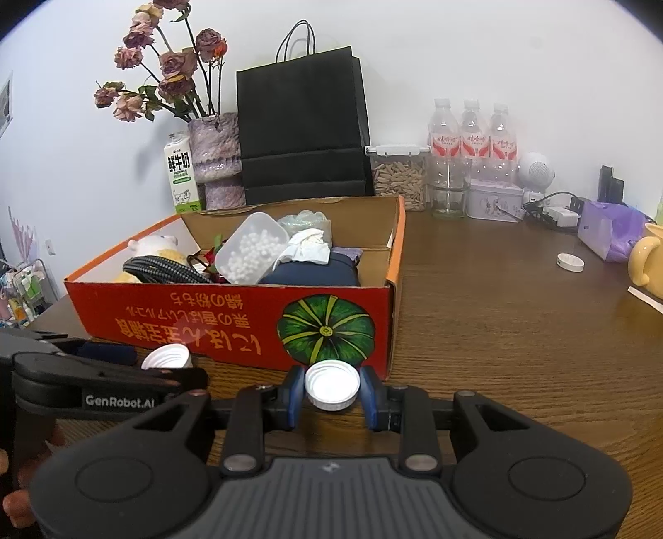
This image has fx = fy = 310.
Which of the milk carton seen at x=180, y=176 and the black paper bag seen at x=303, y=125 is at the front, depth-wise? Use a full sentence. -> In this photo, of the milk carton seen at x=180, y=176 and the black paper bag seen at x=303, y=125, the one closer to the camera is the black paper bag.
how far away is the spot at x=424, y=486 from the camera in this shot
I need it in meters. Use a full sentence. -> From the viewpoint of this photo, the spot at x=424, y=486 is 0.048 m away.
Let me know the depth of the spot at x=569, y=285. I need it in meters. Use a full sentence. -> From the lens, the spot at x=569, y=285 is about 0.273 m away.
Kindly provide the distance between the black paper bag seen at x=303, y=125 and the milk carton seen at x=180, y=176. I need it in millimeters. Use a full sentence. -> The Euclidean distance from the black paper bag seen at x=303, y=125 to the milk carton seen at x=180, y=176 measures 337 mm.
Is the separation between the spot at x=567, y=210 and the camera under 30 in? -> Yep
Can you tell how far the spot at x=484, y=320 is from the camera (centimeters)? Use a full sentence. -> The distance between the lens and the spot at x=484, y=320 is 24.3 cm.
